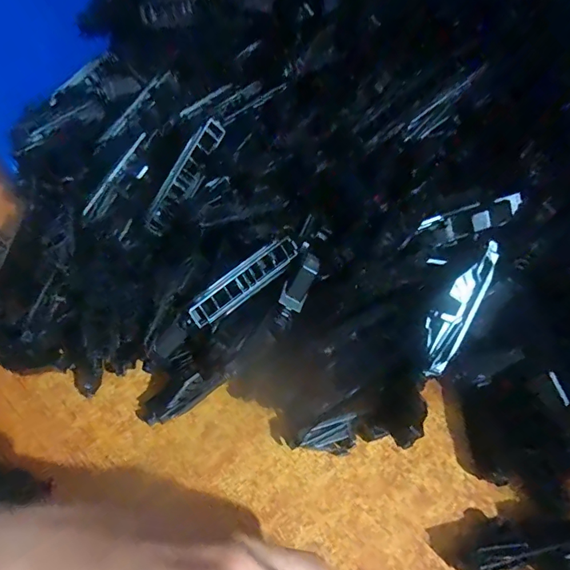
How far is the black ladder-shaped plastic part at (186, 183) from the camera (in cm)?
26.7
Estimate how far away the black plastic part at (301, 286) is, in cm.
25.9
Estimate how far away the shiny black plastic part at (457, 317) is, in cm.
25.0
